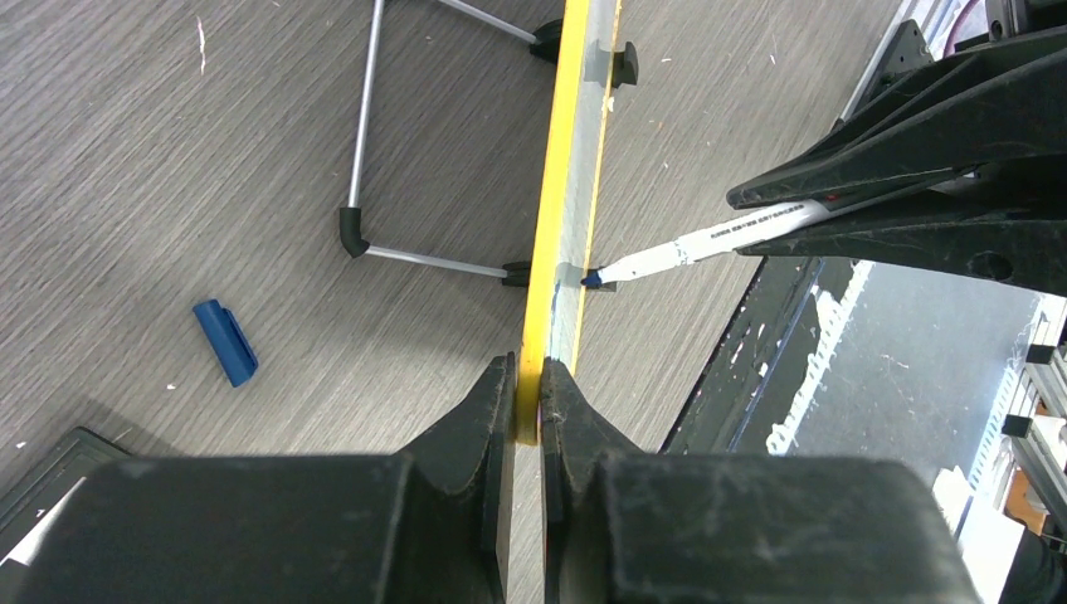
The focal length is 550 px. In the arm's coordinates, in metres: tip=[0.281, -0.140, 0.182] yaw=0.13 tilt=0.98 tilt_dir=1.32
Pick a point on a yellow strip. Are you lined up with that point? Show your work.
Yellow strip: at (568, 95)
Spot straight below the gripper: (378, 340)
Gap right in the picture: about 0.001 m
Gap up in the picture: about 0.068 m
Picture right, in the arm's axes = (cos(yaw), sin(yaw)) = (cos(0.13), sin(0.13)) = (0.992, 0.130)
Picture up, in the arm's axes = (-sin(yaw), cos(yaw)) = (-0.130, 0.992)
Move = gap right * picture right + gap up * picture up = 0.001 * (0.992, 0.130) + 0.068 * (-0.130, 0.992) = (-0.008, 0.068) m
New position = tip + move = (0.281, -0.140) + (-0.008, 0.068) = (0.273, -0.072) m
Length of the move = sqrt((-0.008)^2 + 0.068^2) = 0.068 m
Lined up (within 0.02 m)? 0.068 >= 0.02, so no
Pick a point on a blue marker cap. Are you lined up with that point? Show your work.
Blue marker cap: at (238, 361)
Spot straight below the gripper: (378, 340)
Gap right in the picture: about -0.068 m
Gap up in the picture: about -0.008 m
Picture right, in the arm's axes = (cos(yaw), sin(yaw)) = (cos(0.13), sin(0.13)) = (0.992, 0.130)
Picture up, in the arm's axes = (-sin(yaw), cos(yaw)) = (-0.130, 0.992)
Move = gap right * picture right + gap up * picture up = -0.068 * (0.992, 0.130) + (-0.008) * (-0.130, 0.992) = (-0.066, -0.017) m
New position = tip + move = (0.281, -0.140) + (-0.066, -0.017) = (0.215, -0.157) m
Length of the move = sqrt((-0.066)^2 + (-0.017)^2) = 0.068 m
Lined up (within 0.02 m)? 0.068 >= 0.02, so no
